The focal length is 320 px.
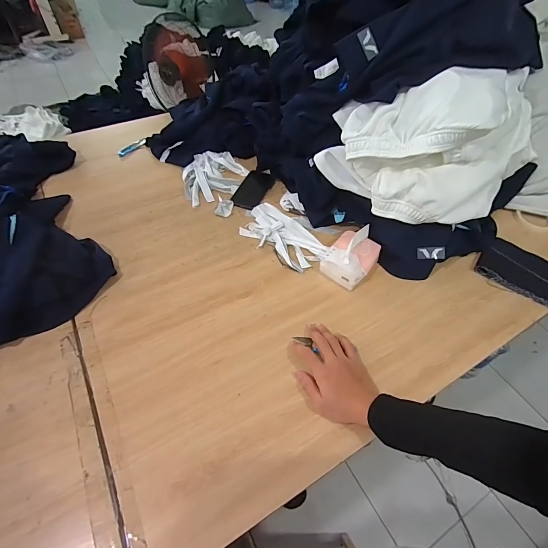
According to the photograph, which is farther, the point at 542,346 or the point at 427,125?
the point at 542,346

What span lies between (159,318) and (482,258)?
2.438 ft

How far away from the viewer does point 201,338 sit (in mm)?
626

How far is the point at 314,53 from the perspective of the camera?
79.0 cm

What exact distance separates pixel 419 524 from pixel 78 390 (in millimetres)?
1242

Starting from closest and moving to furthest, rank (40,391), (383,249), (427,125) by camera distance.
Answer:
(40,391)
(427,125)
(383,249)

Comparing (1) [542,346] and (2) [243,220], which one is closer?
(2) [243,220]

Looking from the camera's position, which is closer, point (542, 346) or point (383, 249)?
point (383, 249)

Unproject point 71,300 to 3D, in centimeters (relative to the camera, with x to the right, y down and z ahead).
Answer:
(-40.6, 5.4, 65.1)

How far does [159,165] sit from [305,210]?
0.48m

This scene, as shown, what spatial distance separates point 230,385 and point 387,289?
0.39m

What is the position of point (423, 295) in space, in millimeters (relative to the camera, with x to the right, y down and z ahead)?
(326, 46, 705)

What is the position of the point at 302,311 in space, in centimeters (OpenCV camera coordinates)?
(5.9, 7.9, 67.5)

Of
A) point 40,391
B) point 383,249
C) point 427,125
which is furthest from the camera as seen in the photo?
point 383,249

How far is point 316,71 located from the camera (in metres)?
0.78

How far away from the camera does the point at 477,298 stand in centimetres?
72.3

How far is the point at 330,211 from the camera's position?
82.6cm

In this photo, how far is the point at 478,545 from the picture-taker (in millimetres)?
1098

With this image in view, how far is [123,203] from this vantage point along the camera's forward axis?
34.83 inches

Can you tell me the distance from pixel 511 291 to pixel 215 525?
2.437 ft

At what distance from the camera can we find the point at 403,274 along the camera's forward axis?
0.76 metres

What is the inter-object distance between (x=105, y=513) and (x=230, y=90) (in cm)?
109.2

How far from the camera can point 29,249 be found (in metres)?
0.66
